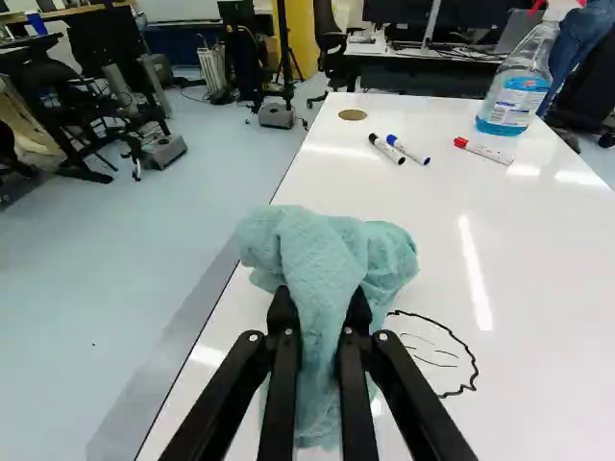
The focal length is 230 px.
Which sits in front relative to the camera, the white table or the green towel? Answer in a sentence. For the white table versus the green towel, closer to the camera is the green towel.
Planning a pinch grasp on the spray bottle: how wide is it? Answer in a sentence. The physical width of the spray bottle comes out to 107 millimeters.
